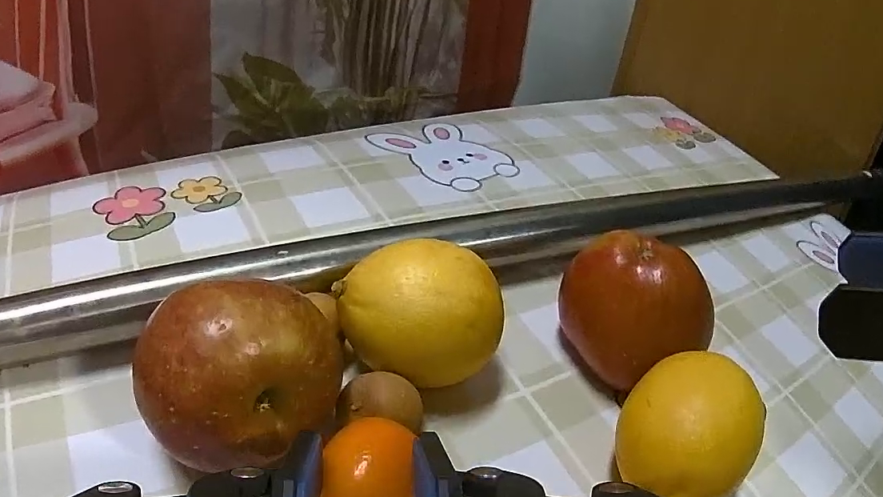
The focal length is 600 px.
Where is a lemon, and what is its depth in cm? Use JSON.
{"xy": [421, 307], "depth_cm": 20.7}
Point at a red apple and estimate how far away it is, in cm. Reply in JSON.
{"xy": [634, 300], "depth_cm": 21.7}
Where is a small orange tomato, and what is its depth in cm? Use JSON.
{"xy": [367, 462], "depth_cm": 14.3}
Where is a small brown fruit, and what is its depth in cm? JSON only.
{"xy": [376, 394], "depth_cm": 20.0}
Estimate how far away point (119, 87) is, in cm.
56.3
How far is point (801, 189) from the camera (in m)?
0.394
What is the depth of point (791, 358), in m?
0.271
